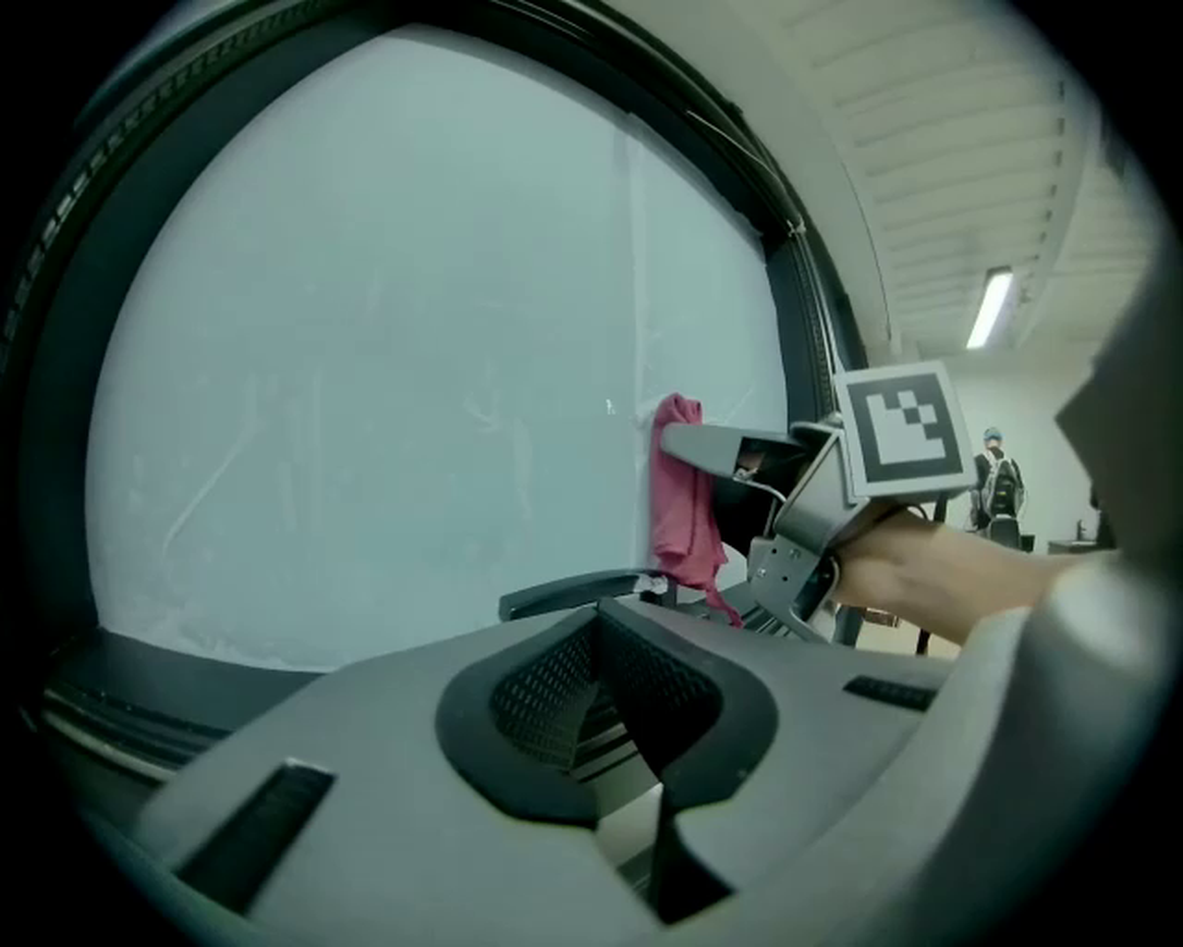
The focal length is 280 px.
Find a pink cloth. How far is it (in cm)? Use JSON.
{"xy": [684, 533], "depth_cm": 20.2}
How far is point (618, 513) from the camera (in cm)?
22.6
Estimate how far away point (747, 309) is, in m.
0.40
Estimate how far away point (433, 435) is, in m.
0.15
